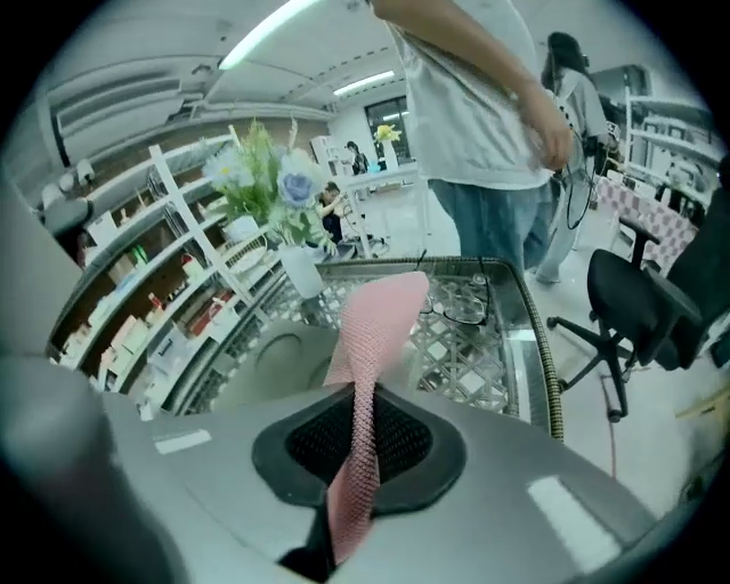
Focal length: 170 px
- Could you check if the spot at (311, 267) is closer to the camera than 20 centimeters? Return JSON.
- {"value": false}
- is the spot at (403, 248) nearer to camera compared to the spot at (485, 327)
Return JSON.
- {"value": false}
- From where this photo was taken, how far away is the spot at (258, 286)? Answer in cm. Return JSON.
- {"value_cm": 209.4}
